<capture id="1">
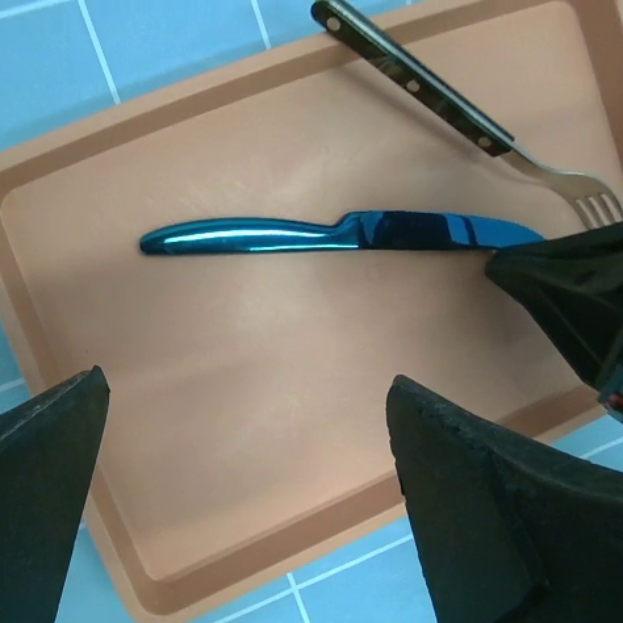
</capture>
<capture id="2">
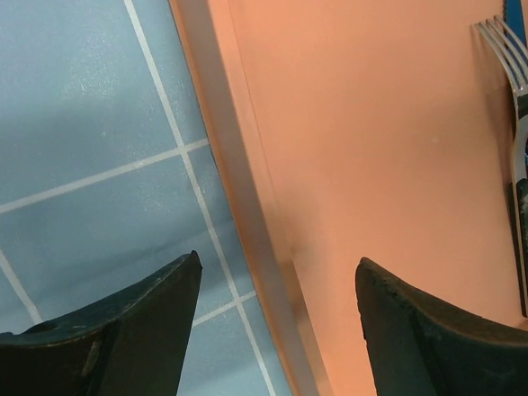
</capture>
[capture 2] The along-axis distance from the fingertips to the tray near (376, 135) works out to 71mm.
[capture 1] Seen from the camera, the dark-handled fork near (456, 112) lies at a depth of 238mm.
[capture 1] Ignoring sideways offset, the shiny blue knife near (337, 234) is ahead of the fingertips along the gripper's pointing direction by 112mm.
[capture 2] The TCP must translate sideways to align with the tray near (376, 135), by 52mm right.
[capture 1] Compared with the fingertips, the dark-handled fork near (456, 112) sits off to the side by 97mm right.
